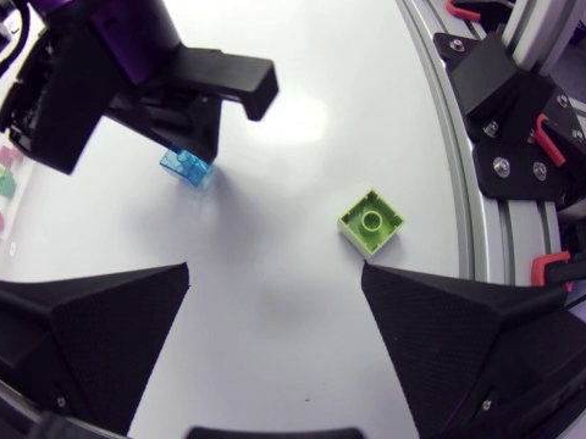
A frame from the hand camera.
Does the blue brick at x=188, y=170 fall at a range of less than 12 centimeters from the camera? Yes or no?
no

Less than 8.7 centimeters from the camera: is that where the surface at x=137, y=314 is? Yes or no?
yes

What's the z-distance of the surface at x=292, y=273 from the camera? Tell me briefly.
Somewhere near 18.7 centimeters.

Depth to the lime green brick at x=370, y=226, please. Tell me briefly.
17.9 centimeters from the camera.

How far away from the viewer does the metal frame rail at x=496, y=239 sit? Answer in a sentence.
I'd say 13.8 centimeters.

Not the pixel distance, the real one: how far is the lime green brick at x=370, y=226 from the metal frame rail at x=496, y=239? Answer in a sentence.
It's about 8.6 centimeters.

